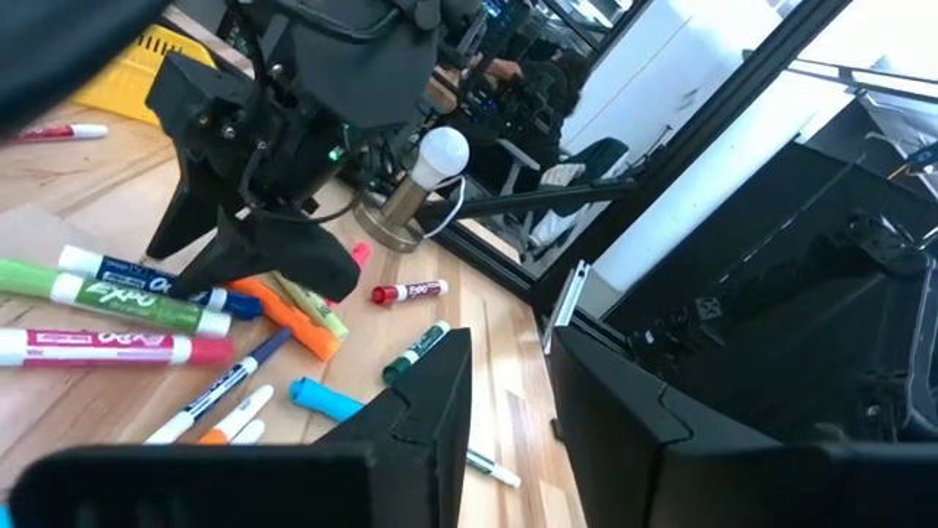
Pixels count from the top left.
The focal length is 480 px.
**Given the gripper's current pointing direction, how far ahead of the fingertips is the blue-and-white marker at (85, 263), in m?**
0.165

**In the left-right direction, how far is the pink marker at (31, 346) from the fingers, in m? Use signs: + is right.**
-0.225

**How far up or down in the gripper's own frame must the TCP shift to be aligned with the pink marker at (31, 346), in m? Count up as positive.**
-0.059

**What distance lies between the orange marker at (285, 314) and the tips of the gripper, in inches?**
11.9

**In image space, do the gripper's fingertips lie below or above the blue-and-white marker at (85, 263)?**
below

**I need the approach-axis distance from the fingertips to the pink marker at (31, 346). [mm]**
105

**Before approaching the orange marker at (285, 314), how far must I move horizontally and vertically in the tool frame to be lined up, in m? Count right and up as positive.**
[-0.156, -0.104]

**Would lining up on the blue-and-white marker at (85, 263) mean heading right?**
no

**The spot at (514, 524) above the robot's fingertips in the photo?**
no

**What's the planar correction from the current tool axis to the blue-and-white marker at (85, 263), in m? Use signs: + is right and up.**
[-0.240, -0.037]

